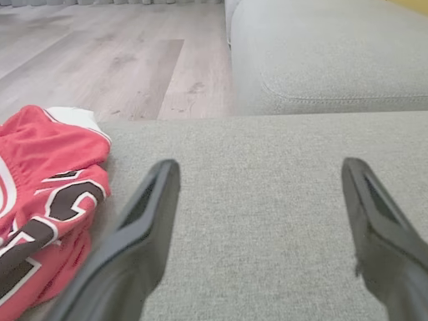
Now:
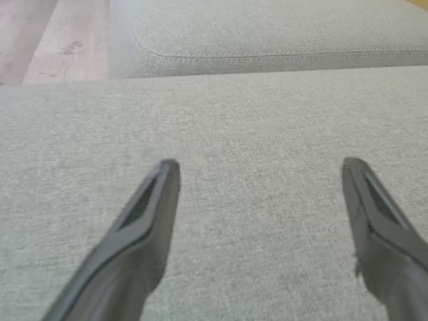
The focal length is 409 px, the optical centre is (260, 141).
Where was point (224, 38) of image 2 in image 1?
[336, 84]
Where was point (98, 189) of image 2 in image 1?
[274, 181]
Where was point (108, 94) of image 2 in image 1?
[263, 126]
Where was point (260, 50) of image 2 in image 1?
[366, 94]
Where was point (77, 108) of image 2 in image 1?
[246, 134]
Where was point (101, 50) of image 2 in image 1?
[219, 90]
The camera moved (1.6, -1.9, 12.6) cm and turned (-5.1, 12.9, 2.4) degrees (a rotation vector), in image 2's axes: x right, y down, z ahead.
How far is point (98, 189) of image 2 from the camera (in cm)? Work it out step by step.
Same point in image 1: (274, 181)
Lens distortion: small
With the camera's turn undone = (274, 181) rotated by (5.1, -12.9, -2.4) degrees = (182, 146)
Disparity in x = 182 − 98 = 84 px
Pixels from centre = 182 − 260 = -78 px
Depth = (focal length × move right − pixels from centre × move ahead) / disparity = (409 × 1.6 − (-78) × 12.6) / 84 = (654.4 − (-982.8)) / 84 = 1637.2 / 84 = 19.5 cm
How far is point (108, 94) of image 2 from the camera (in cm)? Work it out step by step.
Same point in image 1: (263, 126)
Lens distortion: small
With the camera's turn undone = (263, 126) rotated by (5.1, -12.9, -2.4) degrees = (168, 90)
Disparity in x = 168 − 108 = 60 px
Pixels from centre = 168 − 260 = -92 px
Depth = (focal length × move right − pixels from centre × move ahead) / disparity = (409 × 1.6 − (-92) × 12.6) / 60 = (654.4 − (-1159.2)) / 60 = 1813.6 / 60 = 30.2 cm
